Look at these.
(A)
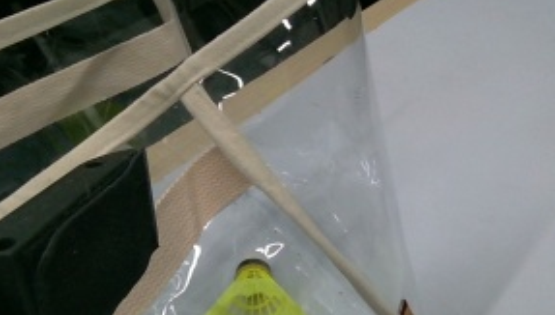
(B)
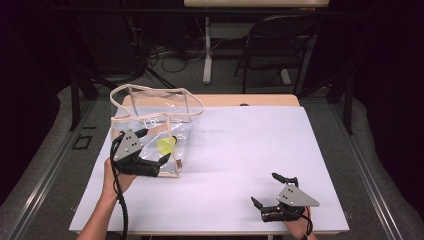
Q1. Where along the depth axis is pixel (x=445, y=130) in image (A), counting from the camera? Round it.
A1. ~0.37 m

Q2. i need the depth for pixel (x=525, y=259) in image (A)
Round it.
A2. ~0.26 m

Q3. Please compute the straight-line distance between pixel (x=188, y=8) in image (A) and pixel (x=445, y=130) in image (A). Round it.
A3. ~0.24 m

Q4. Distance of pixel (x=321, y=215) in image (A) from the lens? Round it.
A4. ~0.34 m

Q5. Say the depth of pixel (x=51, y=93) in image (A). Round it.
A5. ~0.26 m

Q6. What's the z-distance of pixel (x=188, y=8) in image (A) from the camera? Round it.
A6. ~0.27 m

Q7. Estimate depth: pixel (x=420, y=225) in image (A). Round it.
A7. ~0.30 m

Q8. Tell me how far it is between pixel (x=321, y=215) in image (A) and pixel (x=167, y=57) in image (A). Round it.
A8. ~0.16 m

